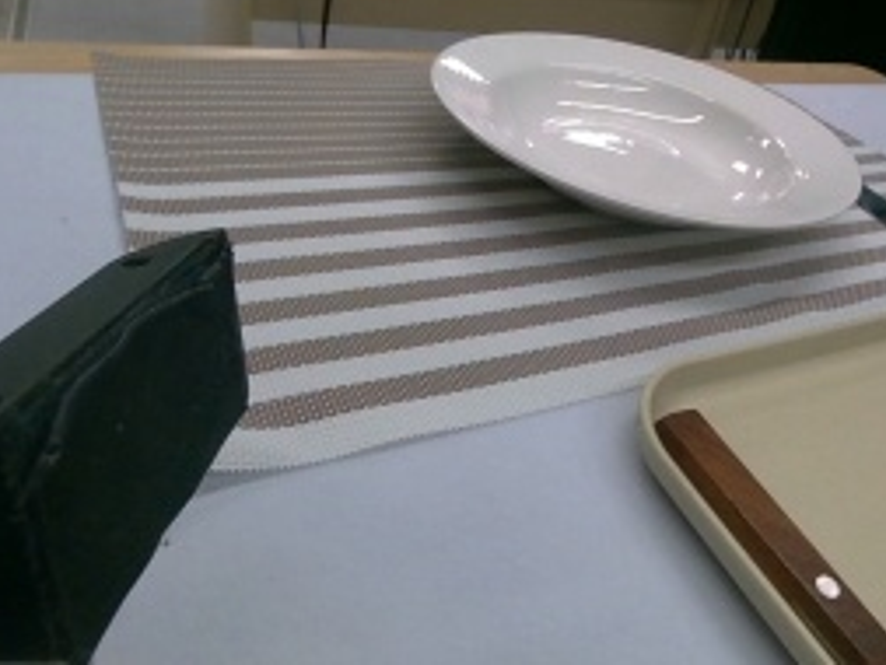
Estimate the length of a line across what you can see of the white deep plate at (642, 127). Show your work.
Real size ≈ 20.3 cm
Edge pixels: (433, 75), (858, 191)
Apparent size = √((858 − 433)² + (191 − 75)²) = 441 px
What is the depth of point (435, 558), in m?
0.182
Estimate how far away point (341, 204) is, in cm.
30.9
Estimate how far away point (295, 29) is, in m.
1.555
